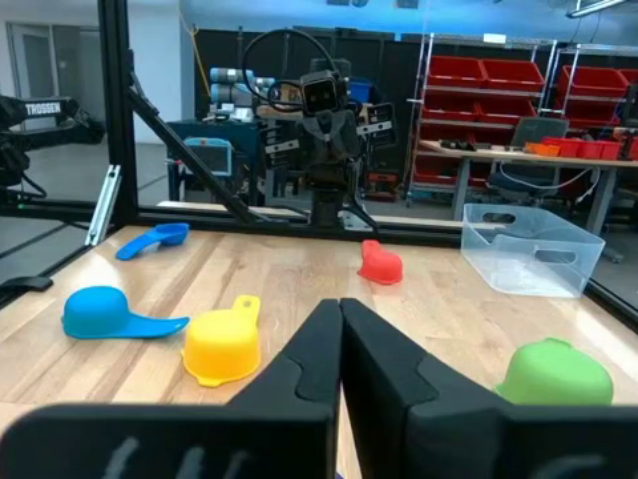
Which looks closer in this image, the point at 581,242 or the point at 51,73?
the point at 581,242

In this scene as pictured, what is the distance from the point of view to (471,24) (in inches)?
169.08

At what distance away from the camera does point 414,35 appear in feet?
13.627

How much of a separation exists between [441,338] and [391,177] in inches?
147.95

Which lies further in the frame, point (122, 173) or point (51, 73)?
point (51, 73)

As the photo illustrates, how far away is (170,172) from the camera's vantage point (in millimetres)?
2665

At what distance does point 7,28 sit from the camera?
4330 millimetres

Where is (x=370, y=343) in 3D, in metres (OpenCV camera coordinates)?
(0.009, 0.019, 0.080)

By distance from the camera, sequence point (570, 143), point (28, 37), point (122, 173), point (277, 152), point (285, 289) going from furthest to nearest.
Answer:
point (28, 37), point (570, 143), point (122, 173), point (277, 152), point (285, 289)

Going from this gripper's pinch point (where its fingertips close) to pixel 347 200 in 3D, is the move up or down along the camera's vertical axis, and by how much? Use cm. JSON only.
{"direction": "up", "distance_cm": 8.6}

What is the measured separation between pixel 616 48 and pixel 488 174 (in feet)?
5.741

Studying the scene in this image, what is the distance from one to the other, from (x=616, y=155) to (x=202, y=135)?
8.890ft

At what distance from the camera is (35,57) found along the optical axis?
4485 mm

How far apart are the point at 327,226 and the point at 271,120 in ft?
0.718

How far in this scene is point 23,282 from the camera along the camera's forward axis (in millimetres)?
490

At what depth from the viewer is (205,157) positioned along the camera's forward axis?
2.514m

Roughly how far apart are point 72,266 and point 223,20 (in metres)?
4.794

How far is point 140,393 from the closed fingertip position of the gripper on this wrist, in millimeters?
294

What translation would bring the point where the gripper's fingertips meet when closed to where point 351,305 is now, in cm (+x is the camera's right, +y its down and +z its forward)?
(0.4, -0.4, -0.7)

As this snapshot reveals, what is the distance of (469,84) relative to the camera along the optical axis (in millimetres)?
3960

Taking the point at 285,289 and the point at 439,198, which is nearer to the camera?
the point at 285,289

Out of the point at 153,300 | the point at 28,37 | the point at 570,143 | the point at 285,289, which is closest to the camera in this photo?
the point at 153,300

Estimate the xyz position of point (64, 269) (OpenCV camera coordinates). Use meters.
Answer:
(-0.337, 0.040, 0.551)

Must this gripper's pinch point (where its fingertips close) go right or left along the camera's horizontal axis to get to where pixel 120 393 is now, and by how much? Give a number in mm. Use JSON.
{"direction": "left", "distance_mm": 164}

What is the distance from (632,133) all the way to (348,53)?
97.58 inches

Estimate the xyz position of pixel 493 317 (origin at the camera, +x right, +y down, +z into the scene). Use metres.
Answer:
(0.204, 0.091, 0.518)

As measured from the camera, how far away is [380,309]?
515 millimetres
